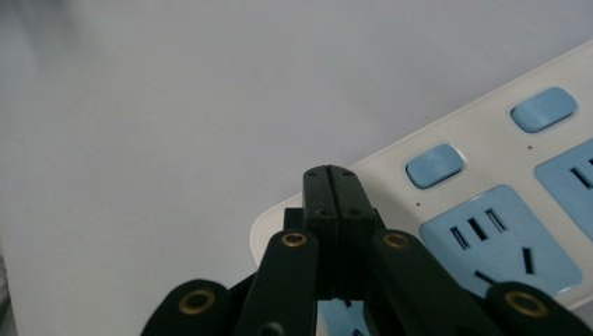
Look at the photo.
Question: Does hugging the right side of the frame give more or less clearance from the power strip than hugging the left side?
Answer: Less

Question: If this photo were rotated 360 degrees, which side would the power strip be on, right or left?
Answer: Right

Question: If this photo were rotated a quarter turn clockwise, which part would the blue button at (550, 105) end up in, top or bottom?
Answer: Bottom

